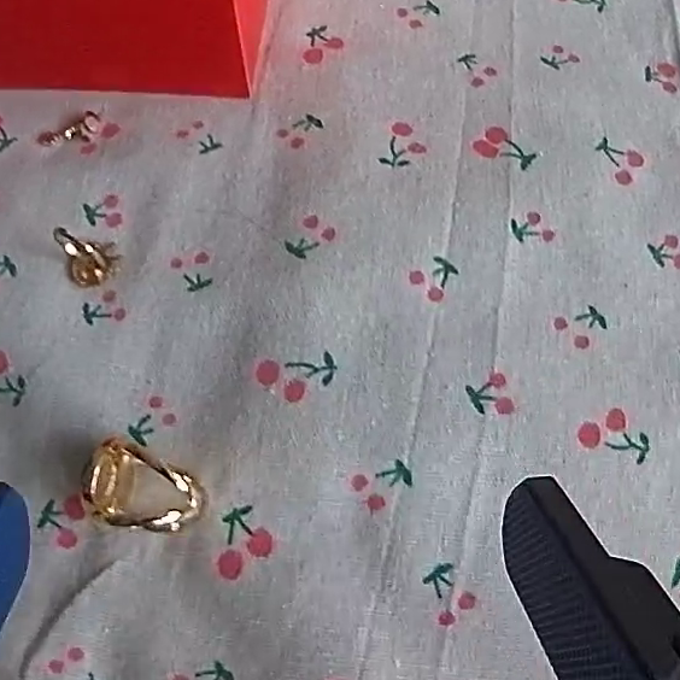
Measuring x from the photo's centre, increasing to the right, is the green stone's horizontal error positive or negative?
Negative
After spinning the image half a turn, is the green stone on the left-hand side?
No
